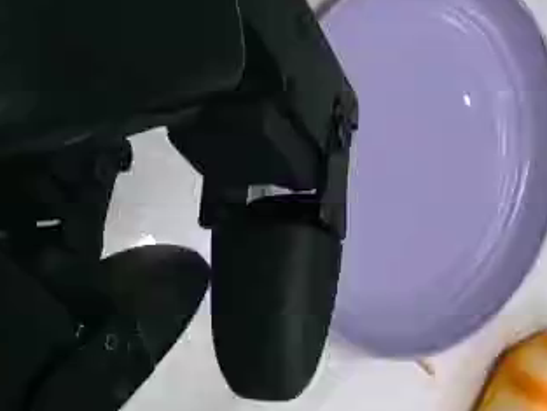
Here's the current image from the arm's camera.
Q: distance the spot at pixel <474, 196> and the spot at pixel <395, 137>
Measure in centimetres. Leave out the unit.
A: 6.7
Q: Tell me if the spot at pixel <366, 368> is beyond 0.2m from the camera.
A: Yes.
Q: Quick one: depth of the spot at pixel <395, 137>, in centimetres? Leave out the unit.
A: 35.2
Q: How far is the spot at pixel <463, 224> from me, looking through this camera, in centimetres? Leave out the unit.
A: 38.5
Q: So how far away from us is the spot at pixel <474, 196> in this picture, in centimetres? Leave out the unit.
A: 38.6
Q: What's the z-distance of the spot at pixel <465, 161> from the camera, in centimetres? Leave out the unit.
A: 37.9
